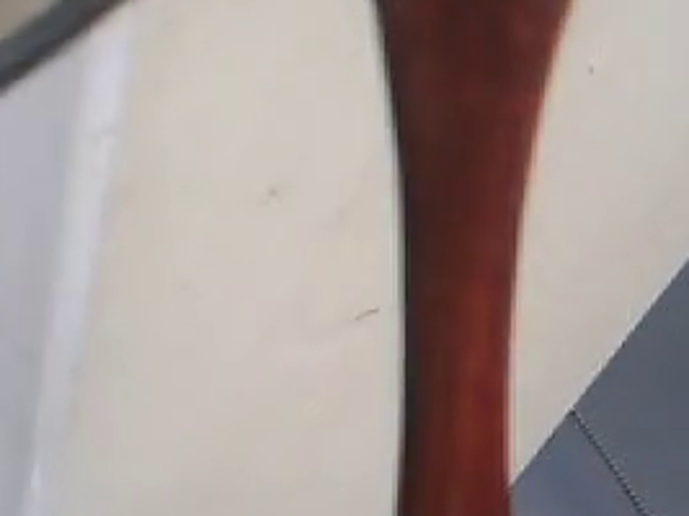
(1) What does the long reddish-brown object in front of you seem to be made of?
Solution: It seems to be made of dark, reddish-brown wood.
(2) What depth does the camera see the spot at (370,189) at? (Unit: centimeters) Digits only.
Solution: 28.2
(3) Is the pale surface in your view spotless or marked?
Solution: Marked with a few small specks
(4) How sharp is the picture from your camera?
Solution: Soft and slightly blurry
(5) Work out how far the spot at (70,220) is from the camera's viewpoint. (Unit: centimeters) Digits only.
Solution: 22.5
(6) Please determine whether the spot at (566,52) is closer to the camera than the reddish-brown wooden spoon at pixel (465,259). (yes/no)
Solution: No.
